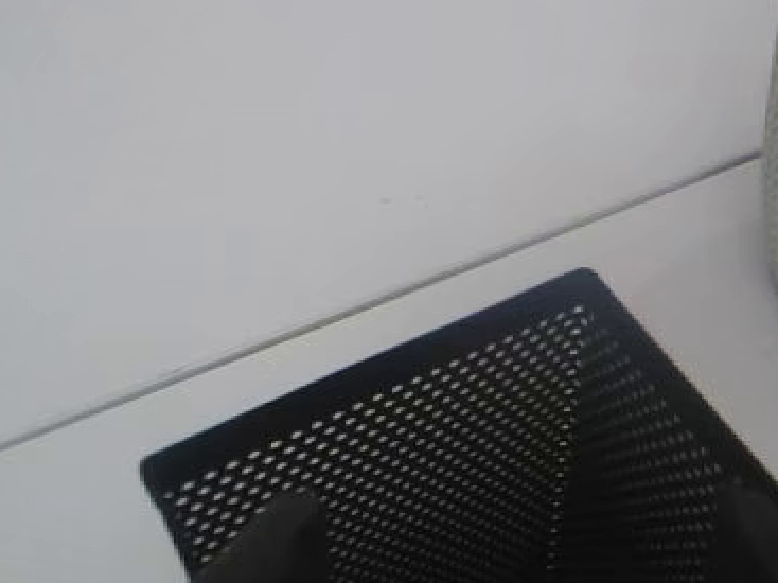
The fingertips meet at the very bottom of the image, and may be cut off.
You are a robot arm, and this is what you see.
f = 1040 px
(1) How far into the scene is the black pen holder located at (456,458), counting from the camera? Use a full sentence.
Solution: The black pen holder located at (456,458) has a depth from the camera of 0.175 m.
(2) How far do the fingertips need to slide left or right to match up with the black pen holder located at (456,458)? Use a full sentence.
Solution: In the left-right direction, the black pen holder located at (456,458) is displaced from the claw by 0.010 m left.
